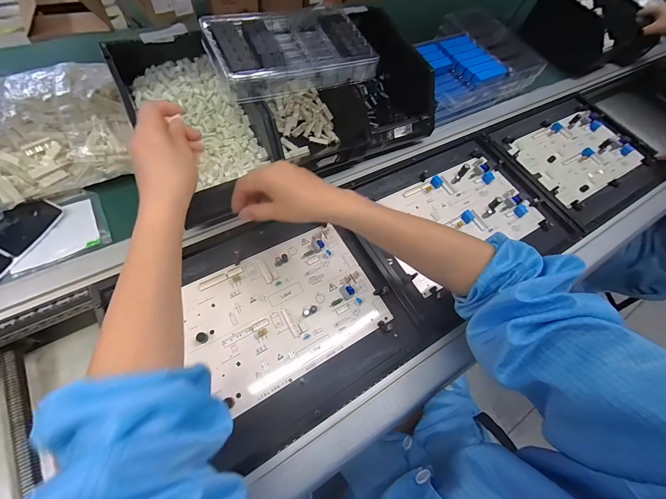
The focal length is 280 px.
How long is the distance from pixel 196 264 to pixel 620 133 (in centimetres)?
87.9

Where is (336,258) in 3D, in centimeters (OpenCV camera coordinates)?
(0.5, 1.4, 42.2)

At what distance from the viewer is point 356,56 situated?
0.407 m

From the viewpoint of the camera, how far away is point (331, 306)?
0.386 metres

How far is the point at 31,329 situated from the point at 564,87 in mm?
1186

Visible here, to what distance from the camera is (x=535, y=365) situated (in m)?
0.240

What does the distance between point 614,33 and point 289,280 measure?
1052 mm

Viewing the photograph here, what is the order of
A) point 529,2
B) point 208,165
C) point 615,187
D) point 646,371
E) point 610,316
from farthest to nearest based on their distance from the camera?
point 529,2 → point 615,187 → point 208,165 → point 610,316 → point 646,371

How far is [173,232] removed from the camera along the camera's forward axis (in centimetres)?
25.8

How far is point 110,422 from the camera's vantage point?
0.167 meters

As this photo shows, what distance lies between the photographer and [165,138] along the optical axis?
27.6 centimetres

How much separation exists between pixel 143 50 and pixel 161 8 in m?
1.473

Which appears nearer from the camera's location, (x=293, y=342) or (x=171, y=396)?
(x=171, y=396)

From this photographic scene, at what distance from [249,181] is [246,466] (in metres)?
0.299

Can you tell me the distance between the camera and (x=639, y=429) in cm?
17.5

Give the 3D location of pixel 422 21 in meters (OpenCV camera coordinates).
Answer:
(0.371, -0.941, 1.170)

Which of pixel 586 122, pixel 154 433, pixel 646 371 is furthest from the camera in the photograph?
pixel 586 122

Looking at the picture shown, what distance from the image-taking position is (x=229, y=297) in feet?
1.236

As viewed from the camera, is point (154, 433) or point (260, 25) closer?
point (154, 433)

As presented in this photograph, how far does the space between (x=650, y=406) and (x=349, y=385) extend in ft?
0.840

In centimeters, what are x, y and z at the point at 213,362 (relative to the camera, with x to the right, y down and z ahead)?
(-14.3, 13.5, 33.9)

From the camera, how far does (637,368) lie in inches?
7.84

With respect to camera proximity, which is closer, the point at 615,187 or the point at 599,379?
the point at 599,379
